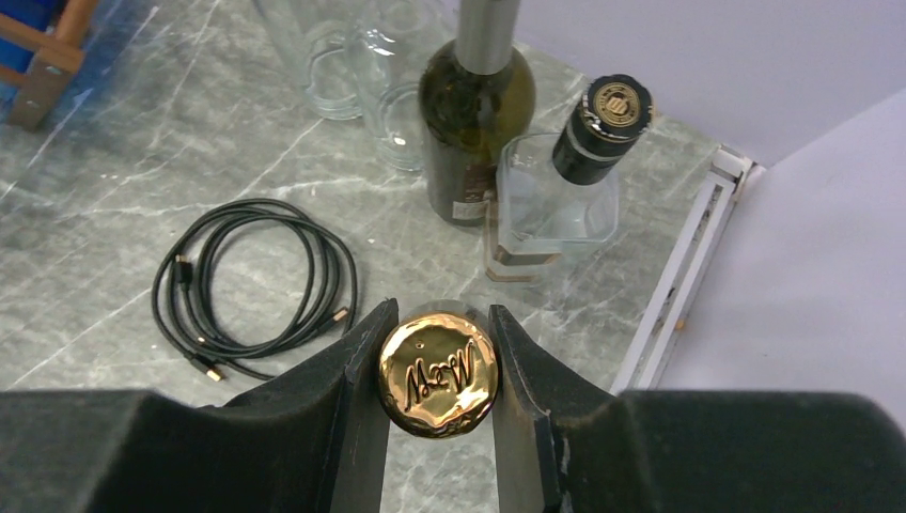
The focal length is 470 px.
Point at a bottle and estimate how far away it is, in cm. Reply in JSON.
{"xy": [477, 86], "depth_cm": 25.5}
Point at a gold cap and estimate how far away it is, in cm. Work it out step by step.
Position in the image: (438, 374)
Endpoints: (438, 312), (438, 437)
Size in the image = 437 - 312 = 125 px
Actual size ~ 2.7 cm
Distance = focal length * actual size / size in the image = 470 * 2.7 / 125 = 10.2 cm
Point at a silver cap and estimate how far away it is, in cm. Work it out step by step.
Position in the image: (495, 20)
Endpoints: (459, 31), (513, 39)
Size in the image = sqrt((513 - 459)**2 + (39 - 31)**2) = 55 px
Actual size ~ 2.6 cm
Distance = focal length * actual size / size in the image = 470 * 2.6 / 55 = 22.2 cm
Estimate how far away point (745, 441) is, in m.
0.031
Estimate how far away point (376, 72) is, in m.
0.354
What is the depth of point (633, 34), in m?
0.432
